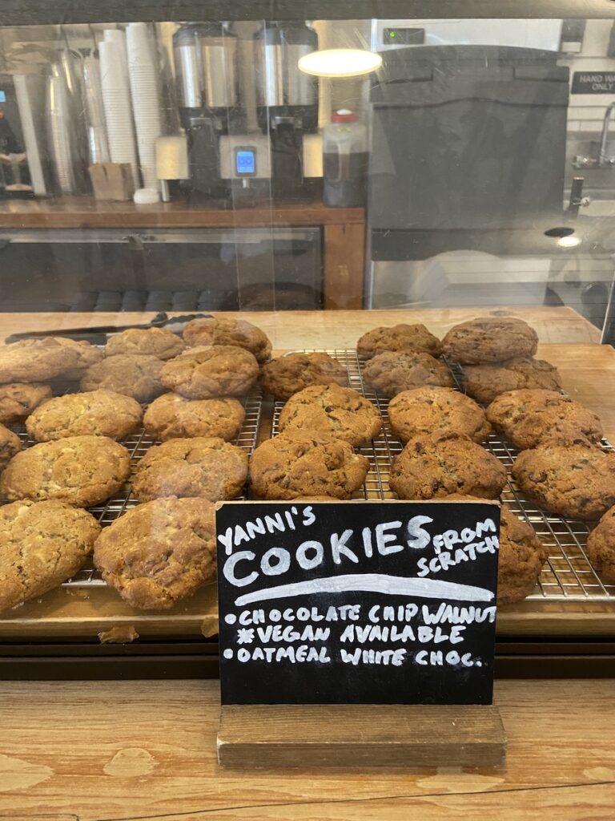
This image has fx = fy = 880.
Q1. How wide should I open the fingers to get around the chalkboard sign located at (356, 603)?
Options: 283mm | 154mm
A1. 154mm

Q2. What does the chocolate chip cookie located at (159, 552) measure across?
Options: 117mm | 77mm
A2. 77mm

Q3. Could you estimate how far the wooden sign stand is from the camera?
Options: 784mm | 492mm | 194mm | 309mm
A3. 492mm

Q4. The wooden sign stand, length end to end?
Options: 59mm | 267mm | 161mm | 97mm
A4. 161mm

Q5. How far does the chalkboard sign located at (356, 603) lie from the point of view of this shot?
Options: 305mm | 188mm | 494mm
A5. 494mm

